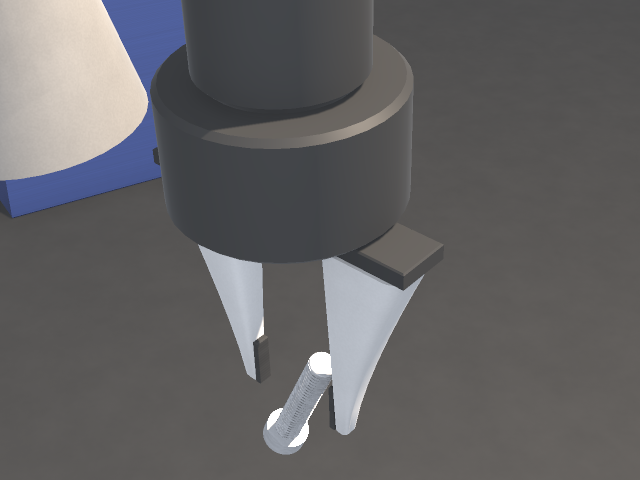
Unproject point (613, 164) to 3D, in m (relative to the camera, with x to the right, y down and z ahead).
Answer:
(0.551, -0.142, 2.017)

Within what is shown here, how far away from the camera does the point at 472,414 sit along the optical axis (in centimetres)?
143.6

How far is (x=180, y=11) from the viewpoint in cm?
182.3

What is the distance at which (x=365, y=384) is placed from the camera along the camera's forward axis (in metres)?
0.343

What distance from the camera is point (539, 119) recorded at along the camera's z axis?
85.55 inches

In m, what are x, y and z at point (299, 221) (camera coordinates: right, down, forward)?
(-0.005, -0.005, 0.283)

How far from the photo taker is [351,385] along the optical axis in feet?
1.108

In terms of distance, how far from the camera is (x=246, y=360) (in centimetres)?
37.8

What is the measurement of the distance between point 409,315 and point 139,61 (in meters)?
0.642

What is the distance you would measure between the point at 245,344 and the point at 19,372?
1209 mm

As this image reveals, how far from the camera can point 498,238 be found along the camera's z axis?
1.800m

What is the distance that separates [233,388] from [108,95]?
114.4 cm

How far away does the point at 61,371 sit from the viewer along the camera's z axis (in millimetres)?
1507

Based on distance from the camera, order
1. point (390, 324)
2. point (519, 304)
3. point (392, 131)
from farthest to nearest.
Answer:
point (519, 304), point (390, 324), point (392, 131)

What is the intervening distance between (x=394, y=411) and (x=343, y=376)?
44.18 inches

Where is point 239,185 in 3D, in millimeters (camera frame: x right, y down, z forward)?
(-21, -14, 277)

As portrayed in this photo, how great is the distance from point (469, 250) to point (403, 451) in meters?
0.487

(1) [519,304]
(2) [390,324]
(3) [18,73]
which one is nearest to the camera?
(2) [390,324]

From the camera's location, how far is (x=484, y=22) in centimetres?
261.2

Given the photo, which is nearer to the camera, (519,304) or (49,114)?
(49,114)

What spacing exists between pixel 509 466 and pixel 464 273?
1.400 ft

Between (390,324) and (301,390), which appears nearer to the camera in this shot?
(390,324)
